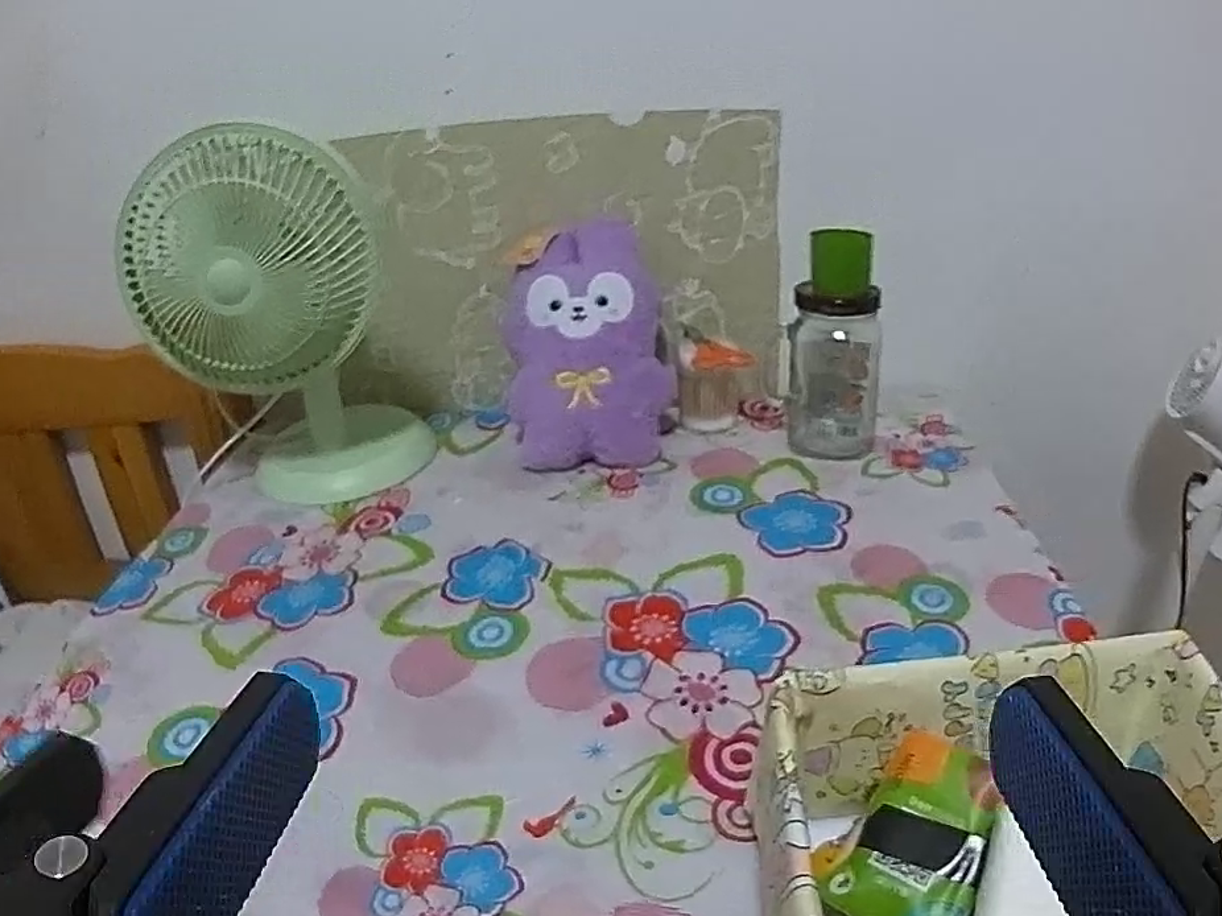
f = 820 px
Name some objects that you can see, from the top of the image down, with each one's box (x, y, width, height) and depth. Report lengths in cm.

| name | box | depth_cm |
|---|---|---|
| green electric fan | [116, 121, 319, 385] | 51.2 |
| purple plush toy | [504, 219, 173, 251] | 66.2 |
| glass jar | [785, 284, 97, 175] | 63.8 |
| small orange-lidded container | [676, 330, 81, 103] | 71.0 |

